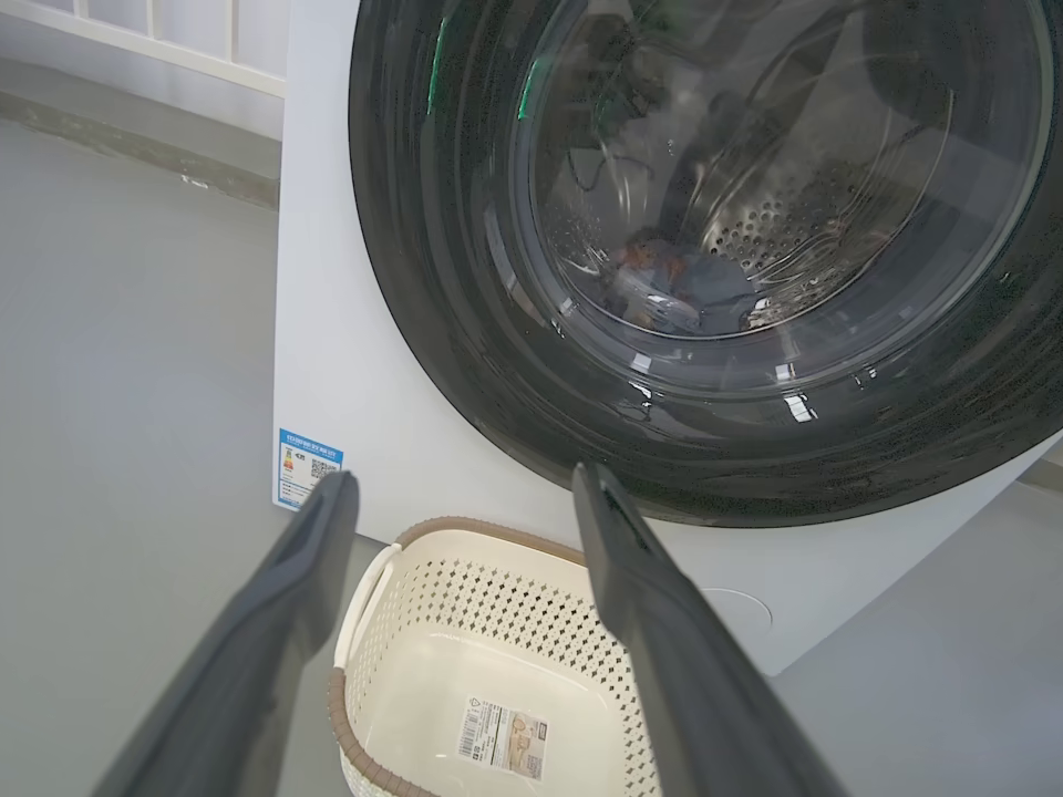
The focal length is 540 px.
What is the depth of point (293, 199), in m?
0.385
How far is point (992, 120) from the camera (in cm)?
26.6
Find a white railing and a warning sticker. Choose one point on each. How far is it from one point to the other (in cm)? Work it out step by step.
White railing: pixel (150, 45), depth ~ 109.6 cm
Warning sticker: pixel (504, 734), depth ~ 47.2 cm
Offset in the image plane ~ 124.8 cm
Depth offset = 109.6 - 47.2 = 62.4 cm
Distance = sqrt(offset in the image plane**2 + depth offset**2) = sqrt(124.8**2 + 62.4**2) = 139.5 cm
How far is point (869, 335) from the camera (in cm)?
35.1
